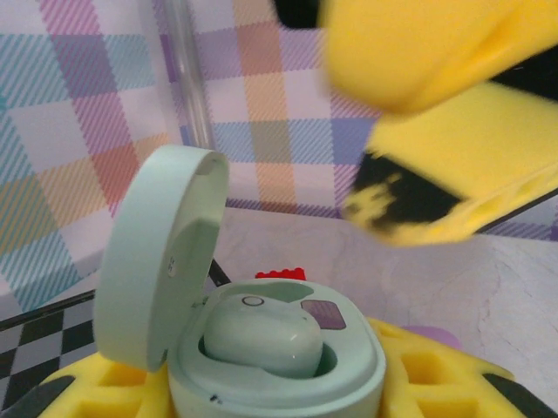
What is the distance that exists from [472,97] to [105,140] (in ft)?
1.95

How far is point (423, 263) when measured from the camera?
17.86 inches

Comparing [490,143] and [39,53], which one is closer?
[490,143]

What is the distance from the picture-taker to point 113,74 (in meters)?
0.57

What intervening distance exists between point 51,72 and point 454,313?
1.998 feet

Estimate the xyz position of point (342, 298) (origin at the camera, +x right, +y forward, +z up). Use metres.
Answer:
(0.017, 0.087, -0.022)

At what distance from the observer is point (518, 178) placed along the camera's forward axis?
0.07 metres

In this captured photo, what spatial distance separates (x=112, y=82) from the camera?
1.874 ft

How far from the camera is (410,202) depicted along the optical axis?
0.08 metres

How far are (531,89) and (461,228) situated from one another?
1.54 inches

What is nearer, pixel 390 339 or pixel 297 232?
pixel 390 339

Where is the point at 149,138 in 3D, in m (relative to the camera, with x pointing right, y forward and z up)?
(-0.238, 0.653, 0.138)

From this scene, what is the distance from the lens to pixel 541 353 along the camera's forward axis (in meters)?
0.31

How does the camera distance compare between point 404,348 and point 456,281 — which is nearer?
point 404,348

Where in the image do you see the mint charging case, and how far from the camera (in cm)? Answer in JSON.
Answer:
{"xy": [261, 396], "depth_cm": 4.6}

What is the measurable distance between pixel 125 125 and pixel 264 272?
364 millimetres

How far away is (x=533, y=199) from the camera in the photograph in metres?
0.09

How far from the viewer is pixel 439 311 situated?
1.211ft
